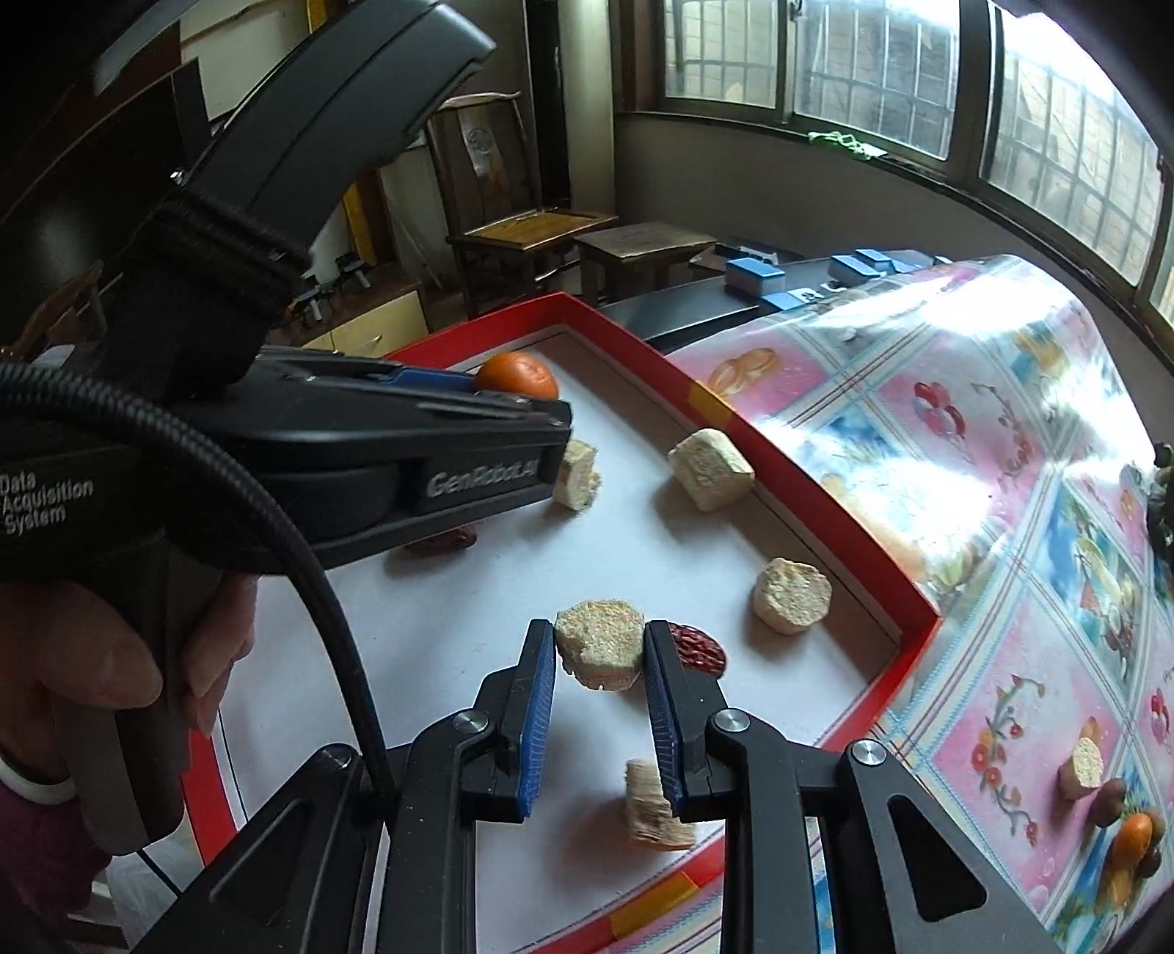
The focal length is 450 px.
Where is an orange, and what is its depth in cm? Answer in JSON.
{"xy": [515, 372], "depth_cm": 16.1}
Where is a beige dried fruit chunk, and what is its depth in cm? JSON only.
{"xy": [654, 826], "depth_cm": 9.6}
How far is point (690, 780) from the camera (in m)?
0.066
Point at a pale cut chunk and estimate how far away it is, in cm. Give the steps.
Pixel: (711, 468)
Endpoints: (688, 437), (734, 501)
Apparent size = sqrt((734 - 688)**2 + (501 - 437)**2) = 79 px
Physical size ~ 3.2 cm
Depth = focal length * physical size / apparent size = 450 * 3.2 / 79 = 18.2 cm
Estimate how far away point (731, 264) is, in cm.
30.6
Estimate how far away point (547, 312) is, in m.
0.250
